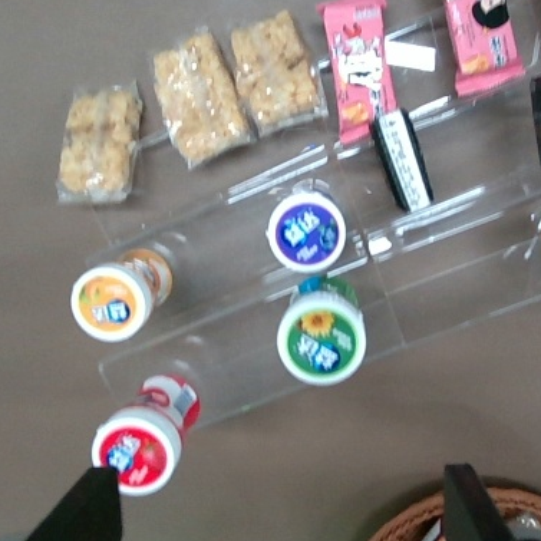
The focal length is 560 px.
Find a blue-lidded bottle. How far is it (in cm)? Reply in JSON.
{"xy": [304, 230], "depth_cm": 38.8}
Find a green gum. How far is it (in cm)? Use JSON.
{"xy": [323, 337], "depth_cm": 34.0}
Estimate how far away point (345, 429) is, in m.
0.602
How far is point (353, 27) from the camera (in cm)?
45.7
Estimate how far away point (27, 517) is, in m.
0.631
